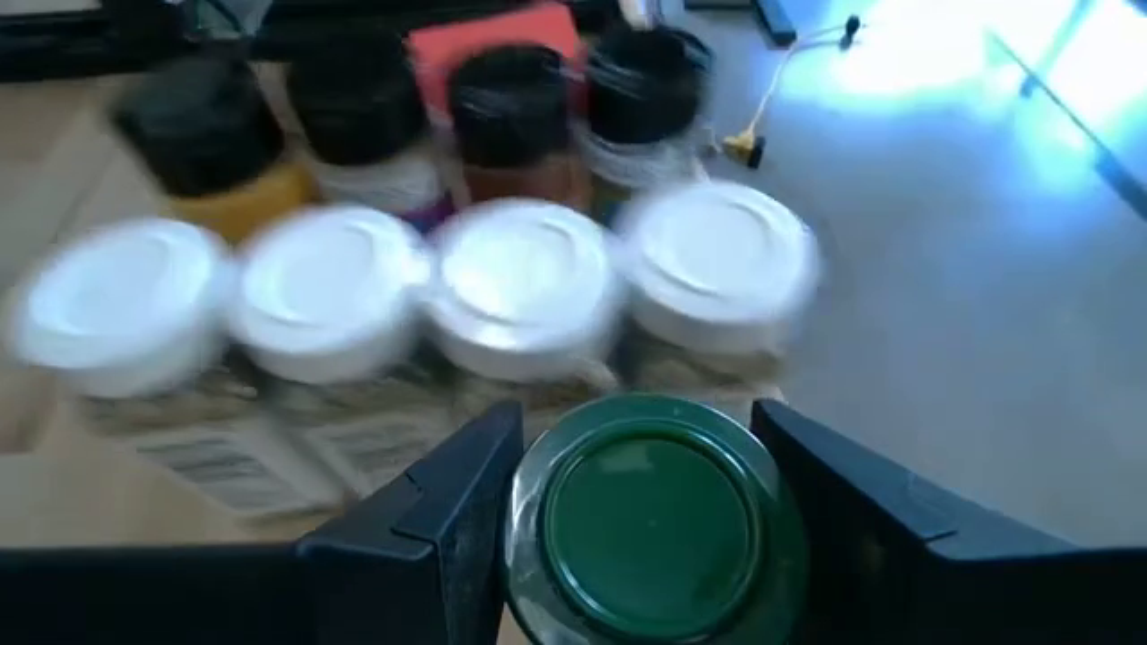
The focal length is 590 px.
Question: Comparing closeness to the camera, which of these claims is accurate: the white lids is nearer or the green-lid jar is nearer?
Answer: the green-lid jar is nearer

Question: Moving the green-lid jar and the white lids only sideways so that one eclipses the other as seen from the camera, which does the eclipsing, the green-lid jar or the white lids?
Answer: the green-lid jar

